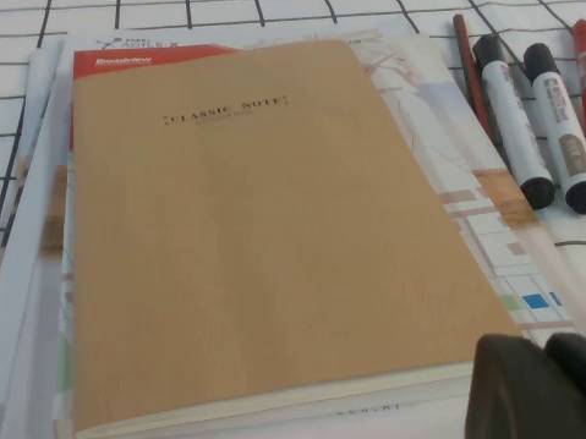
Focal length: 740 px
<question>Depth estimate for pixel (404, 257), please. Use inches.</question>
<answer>10.5 inches</answer>
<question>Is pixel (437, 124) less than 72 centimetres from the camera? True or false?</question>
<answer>true</answer>
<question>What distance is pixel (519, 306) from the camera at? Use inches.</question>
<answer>10.4 inches</answer>
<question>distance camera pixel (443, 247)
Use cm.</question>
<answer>27.2 centimetres</answer>
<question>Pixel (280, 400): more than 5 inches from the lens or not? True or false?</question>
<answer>true</answer>
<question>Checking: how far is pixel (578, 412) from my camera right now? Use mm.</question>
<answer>90 millimetres</answer>
